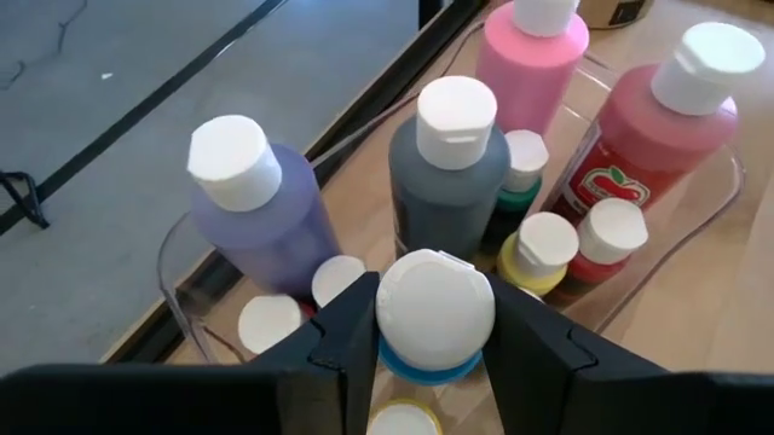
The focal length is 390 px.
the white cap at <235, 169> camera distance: 0.125 meters
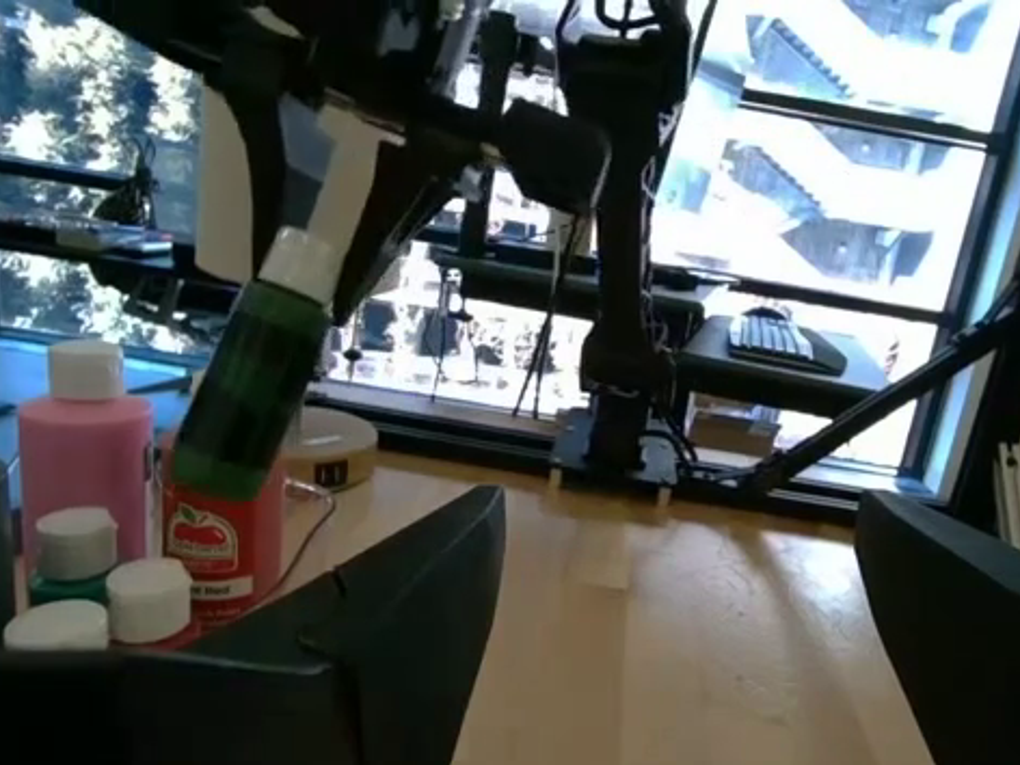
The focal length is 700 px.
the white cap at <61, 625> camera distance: 0.231 meters
